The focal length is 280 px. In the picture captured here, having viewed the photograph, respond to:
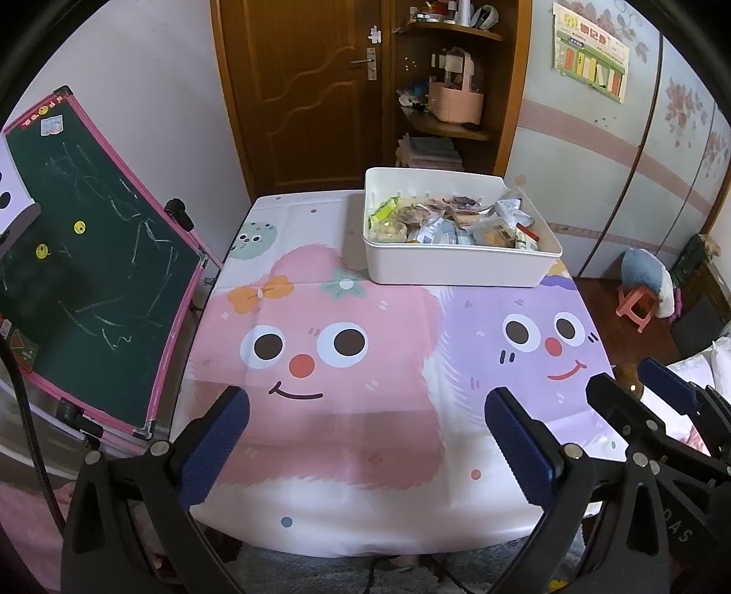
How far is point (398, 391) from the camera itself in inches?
12.81

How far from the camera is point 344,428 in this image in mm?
300

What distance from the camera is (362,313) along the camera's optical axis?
0.397 m

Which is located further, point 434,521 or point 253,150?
point 253,150

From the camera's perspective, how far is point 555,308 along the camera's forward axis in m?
0.392

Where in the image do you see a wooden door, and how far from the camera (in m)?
(310, 92), 1.119 m

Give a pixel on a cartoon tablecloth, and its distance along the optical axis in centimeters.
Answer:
(357, 433), 29.6 centimeters

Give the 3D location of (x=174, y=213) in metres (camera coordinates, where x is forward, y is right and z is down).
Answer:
(0.563, -0.478, -0.245)

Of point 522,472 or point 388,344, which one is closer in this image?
point 522,472

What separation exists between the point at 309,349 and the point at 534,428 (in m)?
0.316

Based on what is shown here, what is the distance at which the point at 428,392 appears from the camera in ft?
1.059

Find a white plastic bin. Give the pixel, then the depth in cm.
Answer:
(457, 267), 38.5 cm

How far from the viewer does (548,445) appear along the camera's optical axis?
6.6 centimetres

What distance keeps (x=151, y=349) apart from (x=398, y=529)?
1.855ft

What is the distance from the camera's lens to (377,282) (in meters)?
0.421

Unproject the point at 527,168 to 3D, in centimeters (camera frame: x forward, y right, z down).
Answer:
(85.4, 63.9, -54.8)

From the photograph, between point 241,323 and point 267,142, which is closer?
point 241,323

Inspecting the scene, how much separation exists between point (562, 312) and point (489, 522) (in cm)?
34.5

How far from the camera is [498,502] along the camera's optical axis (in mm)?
233

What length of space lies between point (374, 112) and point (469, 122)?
0.597 m
